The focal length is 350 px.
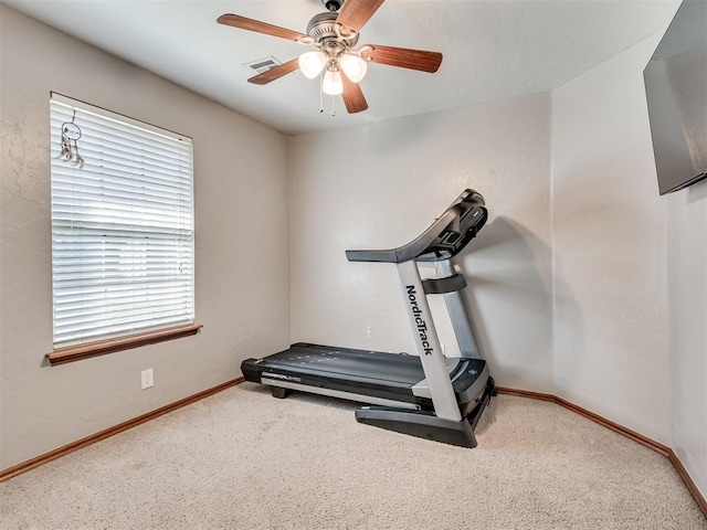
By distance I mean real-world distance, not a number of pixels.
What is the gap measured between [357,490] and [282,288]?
2265 millimetres

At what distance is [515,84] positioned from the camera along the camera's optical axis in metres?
2.54

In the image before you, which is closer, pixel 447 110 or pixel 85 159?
pixel 85 159

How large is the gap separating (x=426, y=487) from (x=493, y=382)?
4.19 ft

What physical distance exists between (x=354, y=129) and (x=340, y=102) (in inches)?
22.5

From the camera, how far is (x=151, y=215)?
2445mm

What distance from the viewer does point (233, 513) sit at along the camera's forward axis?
151cm

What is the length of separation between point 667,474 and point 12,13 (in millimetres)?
3988

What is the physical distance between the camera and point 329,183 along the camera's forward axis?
11.6ft

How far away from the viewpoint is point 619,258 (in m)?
2.20

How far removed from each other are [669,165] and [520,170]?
120 centimetres

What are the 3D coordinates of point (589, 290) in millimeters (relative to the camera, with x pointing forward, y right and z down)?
(2387, 1588, 175)

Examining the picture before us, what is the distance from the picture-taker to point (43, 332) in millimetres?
1899

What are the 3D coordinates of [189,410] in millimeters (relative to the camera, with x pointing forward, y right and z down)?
(2551, -1180, 1045)

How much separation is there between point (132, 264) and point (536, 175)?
2948 mm

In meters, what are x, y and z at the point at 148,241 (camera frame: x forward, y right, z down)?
(2.43, -1.40, -0.16)

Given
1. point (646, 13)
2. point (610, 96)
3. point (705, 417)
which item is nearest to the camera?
point (705, 417)

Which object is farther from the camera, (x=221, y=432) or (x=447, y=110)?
(x=447, y=110)

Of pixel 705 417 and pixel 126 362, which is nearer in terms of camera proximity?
pixel 705 417

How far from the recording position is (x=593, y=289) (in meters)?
2.36

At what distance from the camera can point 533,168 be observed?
8.90ft

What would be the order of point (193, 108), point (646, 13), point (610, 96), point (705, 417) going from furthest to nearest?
point (193, 108), point (610, 96), point (646, 13), point (705, 417)

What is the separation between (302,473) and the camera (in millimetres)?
1799
